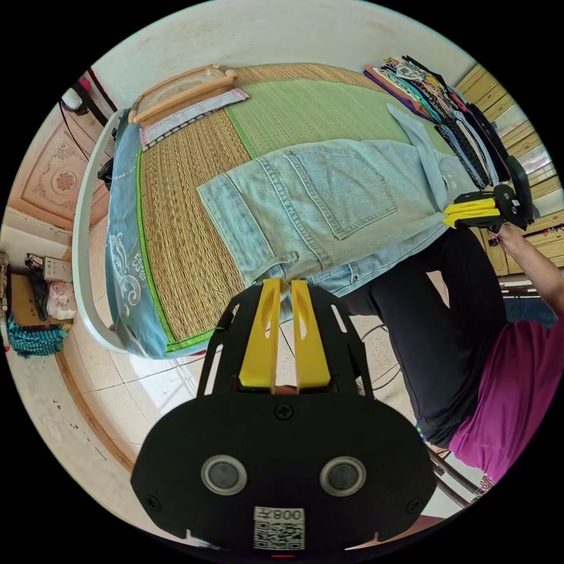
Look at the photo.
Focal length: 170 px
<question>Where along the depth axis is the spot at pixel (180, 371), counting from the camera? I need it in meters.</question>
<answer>0.977 meters</answer>
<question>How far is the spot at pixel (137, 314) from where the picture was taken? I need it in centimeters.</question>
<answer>31.2 centimeters</answer>
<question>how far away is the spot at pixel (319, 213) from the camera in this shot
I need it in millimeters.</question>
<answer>330 millimeters</answer>
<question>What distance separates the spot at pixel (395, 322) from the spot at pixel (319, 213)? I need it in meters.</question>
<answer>0.368 meters</answer>
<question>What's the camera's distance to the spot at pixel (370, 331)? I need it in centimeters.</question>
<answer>111.2 centimeters</answer>
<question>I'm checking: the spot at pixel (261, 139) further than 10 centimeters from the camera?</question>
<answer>yes</answer>
